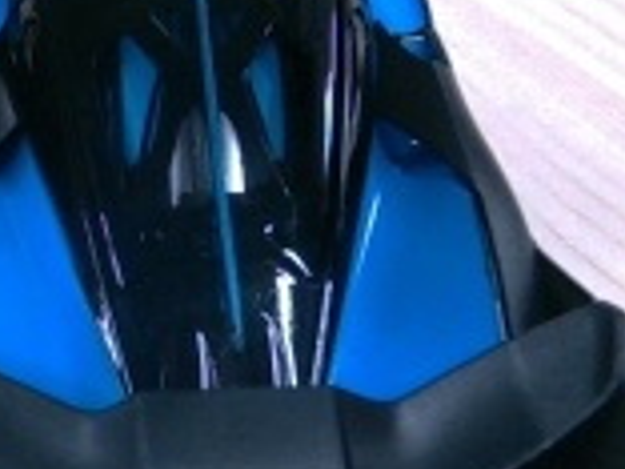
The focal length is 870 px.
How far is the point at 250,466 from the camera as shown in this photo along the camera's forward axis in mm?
62

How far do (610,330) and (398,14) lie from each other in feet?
0.14

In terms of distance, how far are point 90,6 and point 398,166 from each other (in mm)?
34

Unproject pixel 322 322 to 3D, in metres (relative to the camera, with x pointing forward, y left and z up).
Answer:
(0.076, -0.001, -0.008)

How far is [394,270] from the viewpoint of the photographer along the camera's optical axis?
3.16 inches

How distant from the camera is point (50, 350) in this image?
0.07 meters

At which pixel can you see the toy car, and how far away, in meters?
(194, 154), 0.080 meters

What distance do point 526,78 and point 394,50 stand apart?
5.7 centimetres

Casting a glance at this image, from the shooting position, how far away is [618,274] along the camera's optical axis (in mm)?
128

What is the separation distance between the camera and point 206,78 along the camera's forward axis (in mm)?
83

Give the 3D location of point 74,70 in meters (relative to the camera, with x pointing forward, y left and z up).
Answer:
(0.083, 0.023, 0.016)

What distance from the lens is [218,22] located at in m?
0.09

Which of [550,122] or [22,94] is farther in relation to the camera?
[550,122]

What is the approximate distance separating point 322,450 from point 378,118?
0.123 ft

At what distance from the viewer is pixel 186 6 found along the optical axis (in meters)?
0.09

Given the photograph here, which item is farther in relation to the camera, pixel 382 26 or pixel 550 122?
pixel 550 122

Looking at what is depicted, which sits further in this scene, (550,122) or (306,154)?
(550,122)

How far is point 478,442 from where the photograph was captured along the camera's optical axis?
0.07 meters
